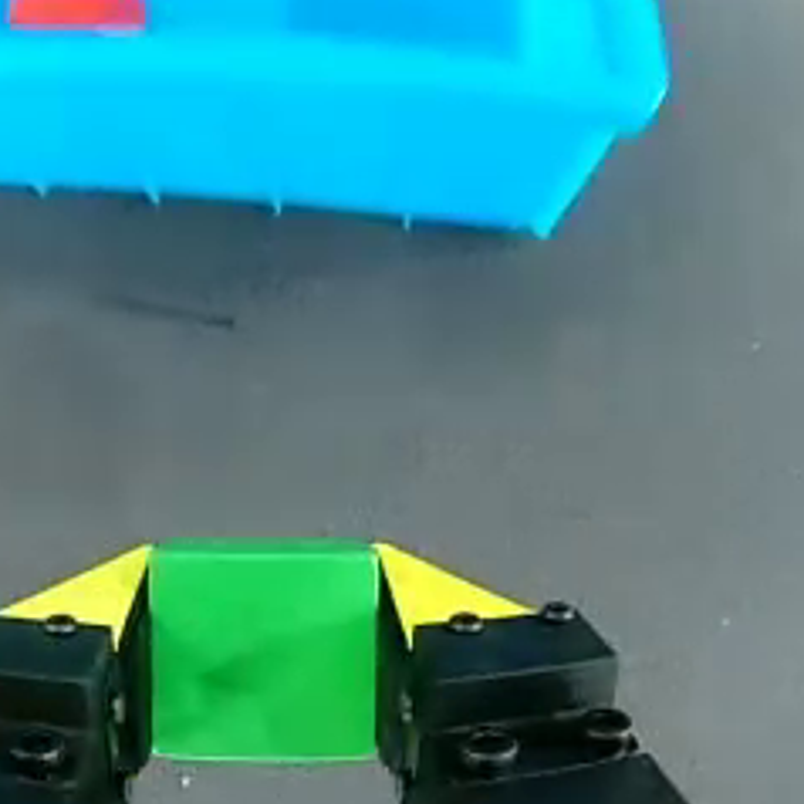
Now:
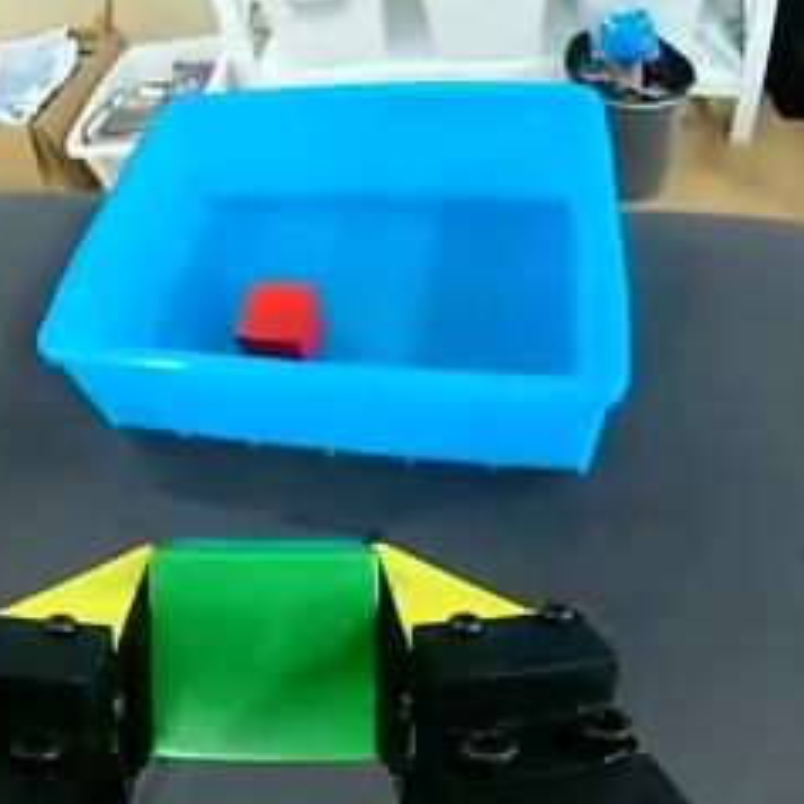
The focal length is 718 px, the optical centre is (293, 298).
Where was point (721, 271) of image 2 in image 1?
out of view
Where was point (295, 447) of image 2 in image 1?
[100, 184]
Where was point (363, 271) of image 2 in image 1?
out of view
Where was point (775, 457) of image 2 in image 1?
[791, 236]
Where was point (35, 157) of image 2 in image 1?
out of view
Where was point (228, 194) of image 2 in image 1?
out of view
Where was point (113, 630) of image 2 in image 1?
on the gripper
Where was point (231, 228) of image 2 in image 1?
out of view
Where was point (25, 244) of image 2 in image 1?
out of view
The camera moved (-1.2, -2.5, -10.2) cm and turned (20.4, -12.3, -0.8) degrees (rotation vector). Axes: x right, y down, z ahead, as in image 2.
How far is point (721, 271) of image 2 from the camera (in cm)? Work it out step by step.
In image 1: out of view, so can't triangulate
Depth by eye ≈ 30.5 cm
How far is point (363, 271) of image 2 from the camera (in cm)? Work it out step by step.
In image 1: out of view, so can't triangulate
Depth by eye ≈ 35.1 cm
